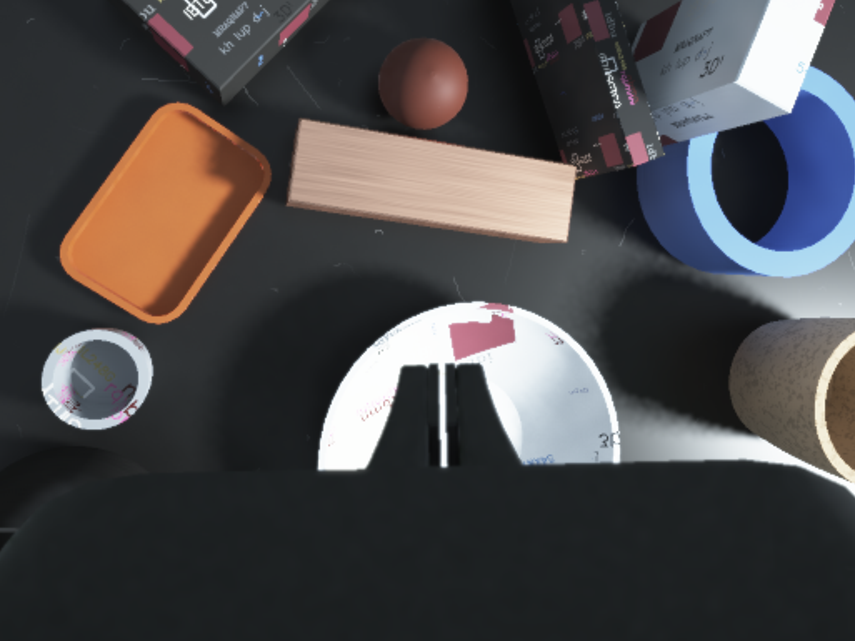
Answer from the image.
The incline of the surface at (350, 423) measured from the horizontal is 45°.
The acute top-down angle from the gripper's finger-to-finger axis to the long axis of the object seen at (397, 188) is 9°.
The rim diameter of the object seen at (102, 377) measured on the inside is 3 cm.
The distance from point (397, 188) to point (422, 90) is 4 cm.
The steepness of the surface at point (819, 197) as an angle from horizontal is 90°.
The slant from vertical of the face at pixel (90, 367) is 90°.
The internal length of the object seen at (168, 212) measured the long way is 8 cm.
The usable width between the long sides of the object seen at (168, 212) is 5 cm.
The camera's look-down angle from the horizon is 77°.
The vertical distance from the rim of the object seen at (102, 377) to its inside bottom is 2 cm.
